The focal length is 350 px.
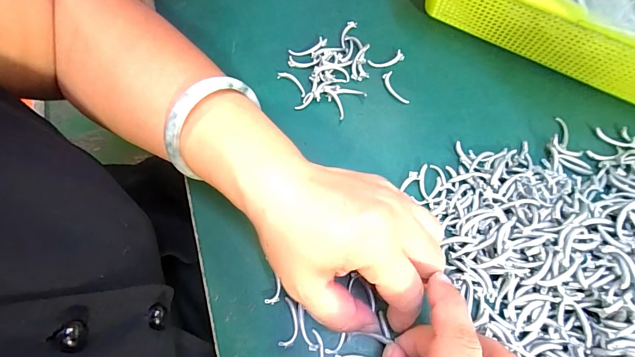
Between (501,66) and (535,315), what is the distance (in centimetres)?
19.9

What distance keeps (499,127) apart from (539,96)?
50 mm

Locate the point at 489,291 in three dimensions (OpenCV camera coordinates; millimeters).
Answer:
(108, 71, 223)

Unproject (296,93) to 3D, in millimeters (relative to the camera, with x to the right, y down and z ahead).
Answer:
(-17, -67, 282)

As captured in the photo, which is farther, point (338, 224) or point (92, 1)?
point (92, 1)

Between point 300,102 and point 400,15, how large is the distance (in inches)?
5.07

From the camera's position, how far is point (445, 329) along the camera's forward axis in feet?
0.525

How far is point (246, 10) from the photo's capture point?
311 mm

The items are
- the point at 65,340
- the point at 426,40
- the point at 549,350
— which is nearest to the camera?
the point at 65,340

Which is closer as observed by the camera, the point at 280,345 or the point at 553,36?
the point at 280,345

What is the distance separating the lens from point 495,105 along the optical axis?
0.286 meters

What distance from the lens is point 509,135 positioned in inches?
10.72

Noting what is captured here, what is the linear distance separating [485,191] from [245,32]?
230mm

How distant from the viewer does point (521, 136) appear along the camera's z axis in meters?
0.273

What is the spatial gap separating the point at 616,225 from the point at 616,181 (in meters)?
0.052

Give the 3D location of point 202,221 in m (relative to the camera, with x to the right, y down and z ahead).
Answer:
(-0.079, 0.029, 0.242)

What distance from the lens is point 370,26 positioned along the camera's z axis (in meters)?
0.310

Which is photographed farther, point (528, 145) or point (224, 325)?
point (528, 145)

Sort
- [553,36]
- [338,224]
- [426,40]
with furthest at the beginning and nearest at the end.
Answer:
[426,40], [553,36], [338,224]

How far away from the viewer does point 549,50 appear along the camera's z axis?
0.277m

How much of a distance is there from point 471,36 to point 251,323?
0.947 ft

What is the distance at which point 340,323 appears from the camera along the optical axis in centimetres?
19.1

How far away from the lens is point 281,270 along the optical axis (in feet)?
0.625
